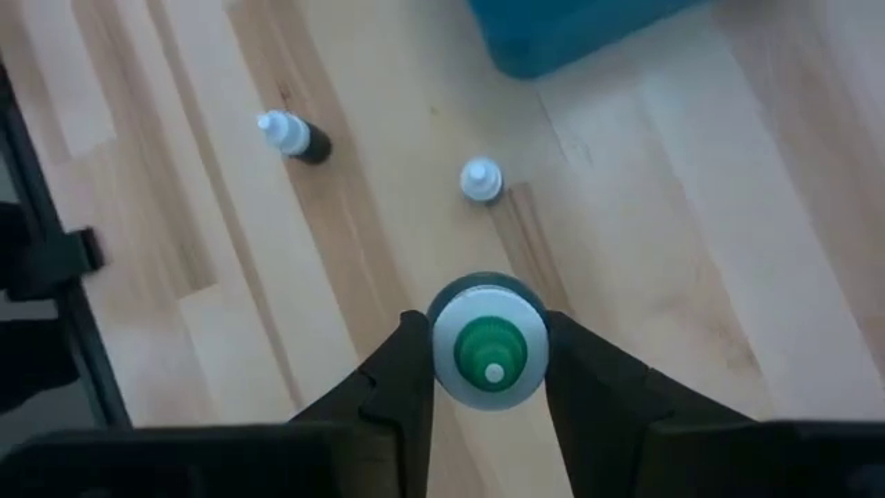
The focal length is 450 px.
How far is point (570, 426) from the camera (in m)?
0.084
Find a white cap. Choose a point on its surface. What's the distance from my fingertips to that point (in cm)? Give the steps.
Where the fingertips would meet: pixel (487, 328), depth ≈ 10.9 cm
White cap: pixel (284, 126), depth ≈ 19.6 cm
Ahead = object depth − fingertip depth = 19.6 − 10.9 = 8.7 cm
Right of the fingertips ≈ -8.0 cm
Down from the fingertips ≈ -7.3 cm
Total distance = √(ahead² + right² + down²) = √(8.7² + (-8.0)² + (-7.3)²) = 13.9 cm
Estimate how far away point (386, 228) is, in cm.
23.2
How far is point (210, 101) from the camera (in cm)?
24.7
